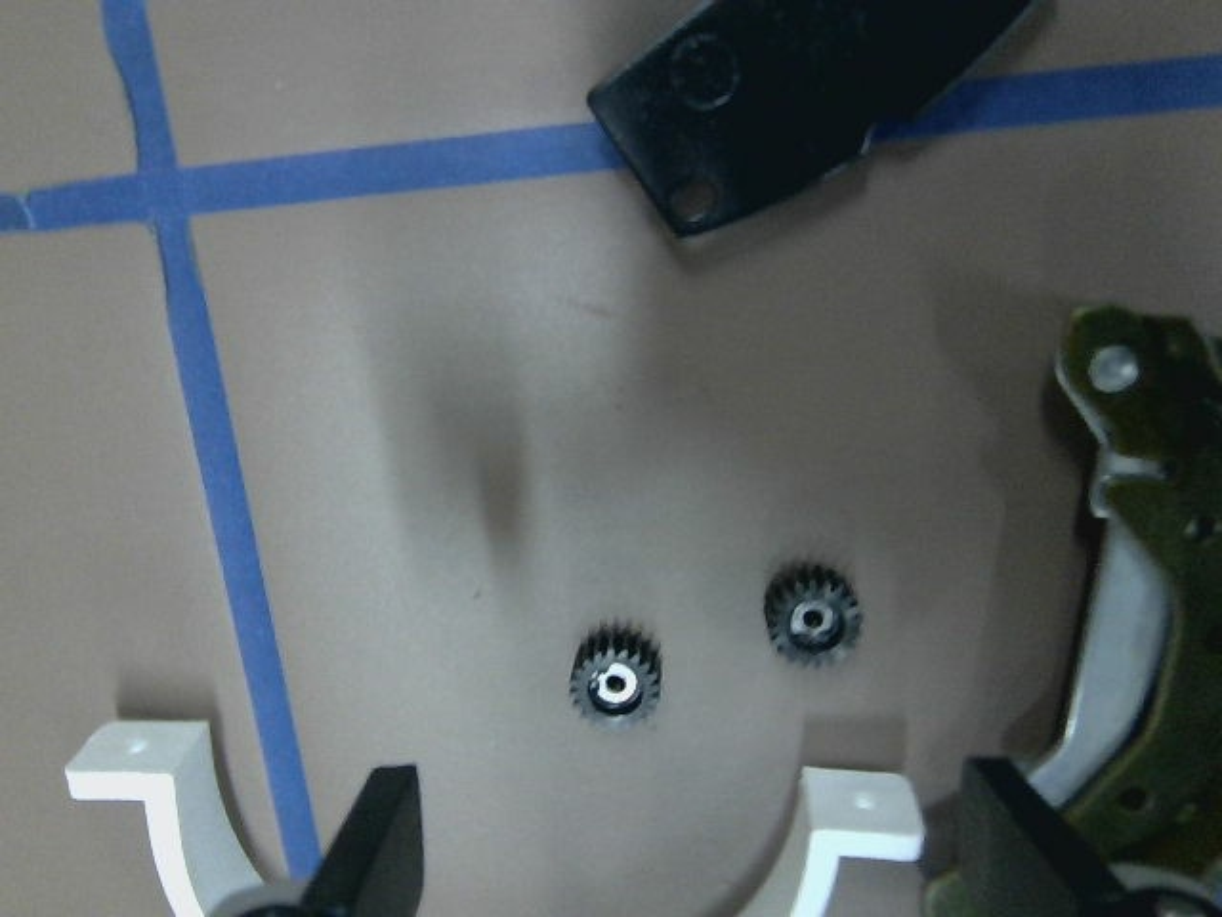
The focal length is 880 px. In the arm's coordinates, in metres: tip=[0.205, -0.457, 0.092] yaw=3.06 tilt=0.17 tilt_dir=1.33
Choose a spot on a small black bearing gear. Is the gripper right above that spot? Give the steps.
Small black bearing gear: pixel (812, 612)
Going straight down, the gripper lands at: (673, 636)
Error right in the image ≈ 0.032 m
Error up in the image ≈ 0.008 m
Image right, in the arm's axes = (cos(yaw), sin(yaw)) = (cos(3.06), sin(3.06)) = (-0.997, 0.082)
Image up, in the arm's axes = (-sin(yaw), cos(yaw)) = (-0.082, -0.997)
Move = error right × image right + error up × image up = 0.032 × (-0.997, 0.082) + 0.008 × (-0.082, -0.997) = (-0.033, -0.005) m
Goal = tip + move = (0.205, -0.457) + (-0.033, -0.005) = (0.172, -0.462) m
Distance to move = √((-0.033)² + (-0.005)²) = 0.033 m
Lined up (within 0.02 m)? 0.033 ≥ 0.02, so no
